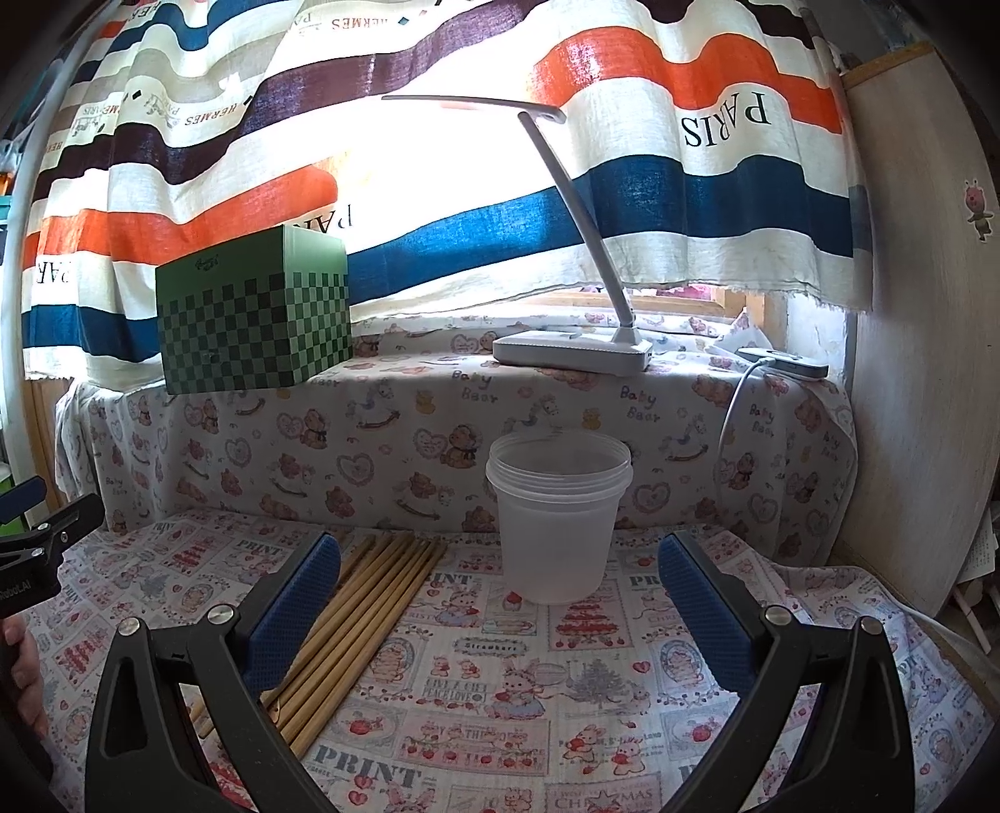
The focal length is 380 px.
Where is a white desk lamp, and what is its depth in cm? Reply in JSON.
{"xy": [623, 354], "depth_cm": 27.3}
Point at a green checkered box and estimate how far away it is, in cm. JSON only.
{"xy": [251, 311], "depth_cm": 25.7}
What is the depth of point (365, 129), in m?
0.336
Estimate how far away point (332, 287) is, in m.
0.336
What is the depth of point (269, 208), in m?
0.330
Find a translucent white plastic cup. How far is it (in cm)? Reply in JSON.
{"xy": [560, 484], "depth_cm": 21.4}
